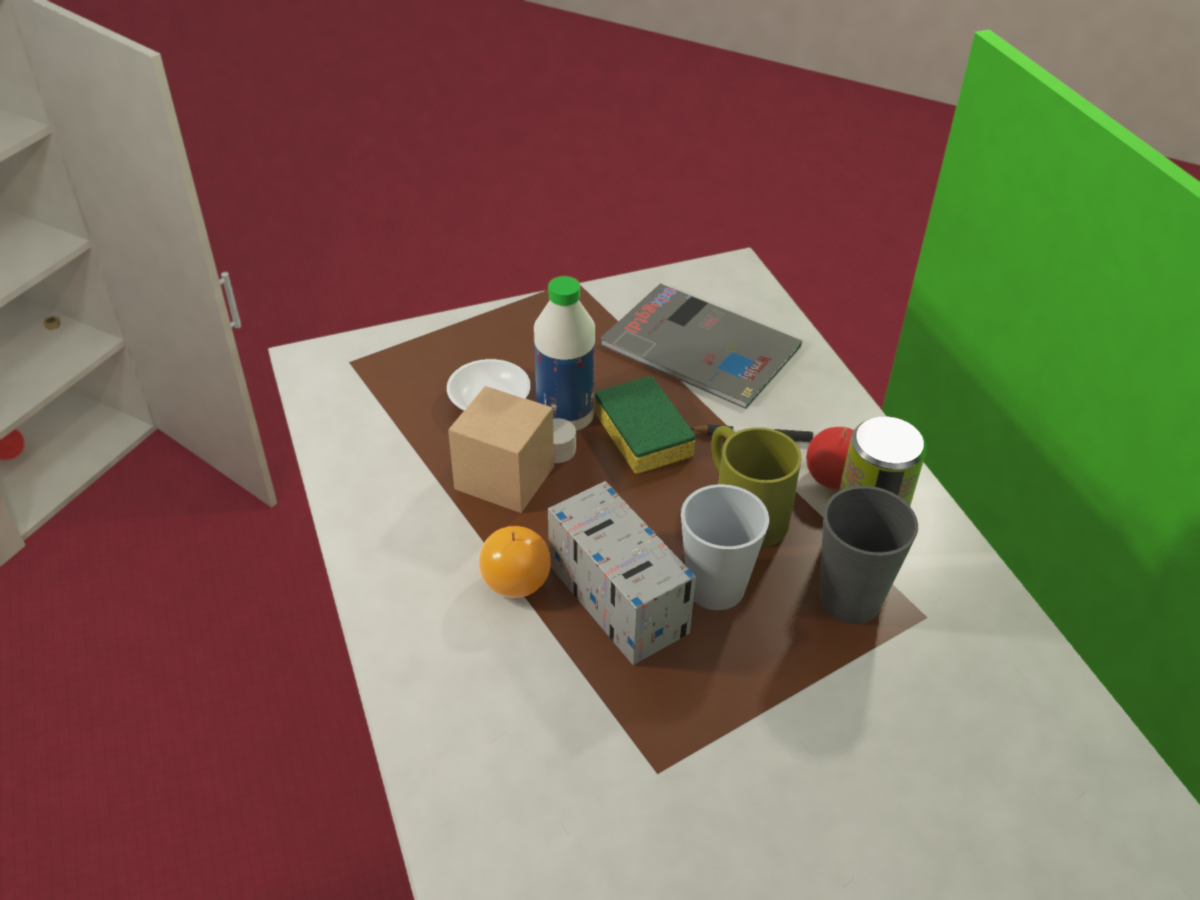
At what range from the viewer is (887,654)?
3.334 ft

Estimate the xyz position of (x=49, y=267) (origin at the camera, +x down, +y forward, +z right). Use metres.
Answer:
(-0.316, 2.021, -0.954)

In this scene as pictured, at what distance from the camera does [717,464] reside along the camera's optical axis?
3.745 feet

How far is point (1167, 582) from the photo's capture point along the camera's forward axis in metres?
1.287

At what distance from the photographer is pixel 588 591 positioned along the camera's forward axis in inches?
40.30

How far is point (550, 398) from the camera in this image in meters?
1.184

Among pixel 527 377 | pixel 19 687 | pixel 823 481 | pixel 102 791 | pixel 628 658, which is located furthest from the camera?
pixel 19 687

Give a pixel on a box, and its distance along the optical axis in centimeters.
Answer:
(502,448), 107.8 centimeters

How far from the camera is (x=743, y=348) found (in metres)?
1.301

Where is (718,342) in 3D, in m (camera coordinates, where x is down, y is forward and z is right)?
(-0.121, 1.308, 0.133)

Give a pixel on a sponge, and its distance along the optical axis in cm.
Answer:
(644,424), 118.0 cm

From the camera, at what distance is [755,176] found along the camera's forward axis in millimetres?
3149

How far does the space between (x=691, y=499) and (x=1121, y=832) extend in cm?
42.5

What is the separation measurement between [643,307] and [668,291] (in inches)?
1.72

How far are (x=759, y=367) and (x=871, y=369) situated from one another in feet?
4.487

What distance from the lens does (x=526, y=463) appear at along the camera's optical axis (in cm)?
110.0

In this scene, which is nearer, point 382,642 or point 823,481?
point 382,642

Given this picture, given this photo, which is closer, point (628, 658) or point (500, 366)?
point (628, 658)

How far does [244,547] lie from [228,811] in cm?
54.4
